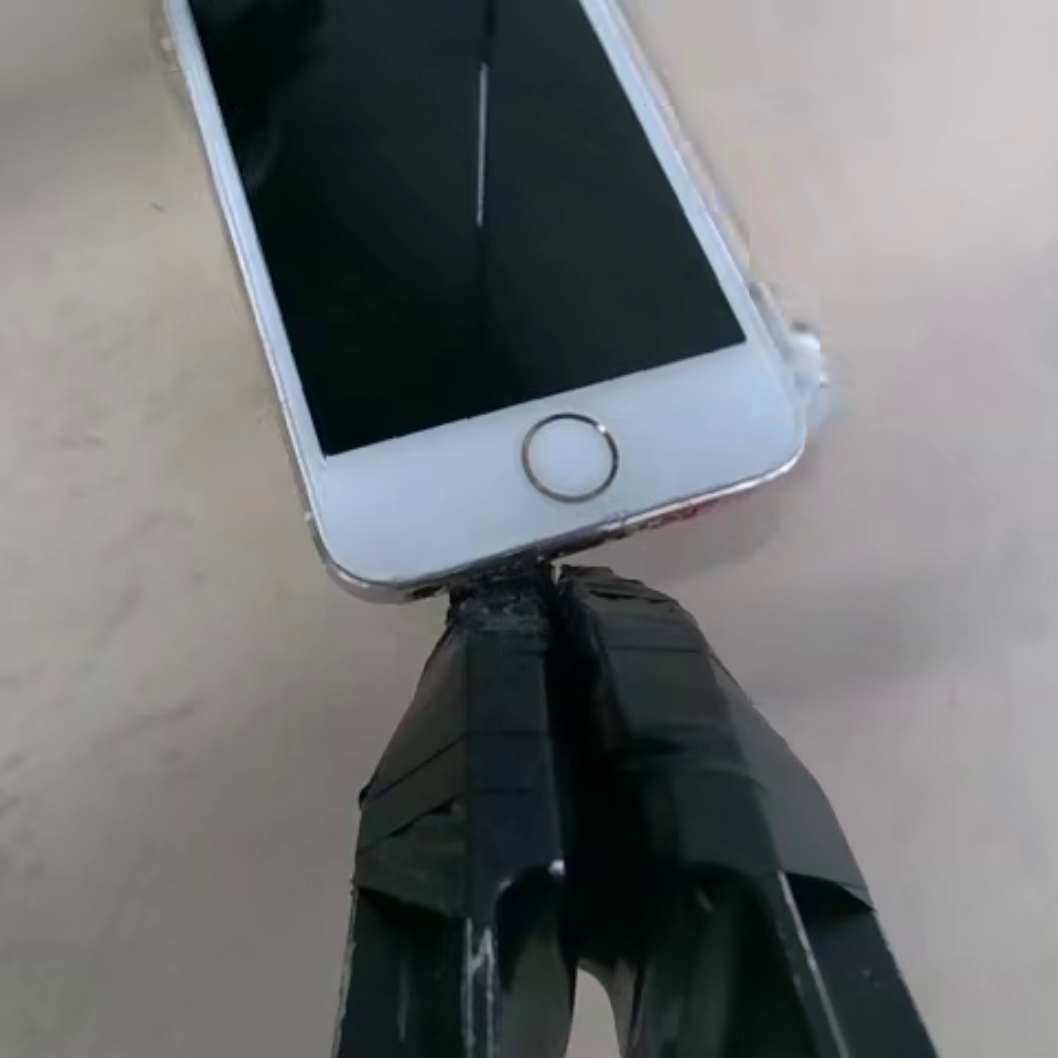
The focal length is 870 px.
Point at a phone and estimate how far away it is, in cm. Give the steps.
Position in the image: (578, 391)
Endpoints: (254, 309), (692, 181)
Span in the image = √((692 - 254)² + (309 - 181)²) = 456 px
Physical span ≈ 5.8 cm
Depth = focal length × physical span / span in the image = 870 × 5.8 / 456 = 11.1 cm
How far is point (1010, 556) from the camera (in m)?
0.120
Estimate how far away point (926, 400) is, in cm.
12.4
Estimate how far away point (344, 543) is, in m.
0.097
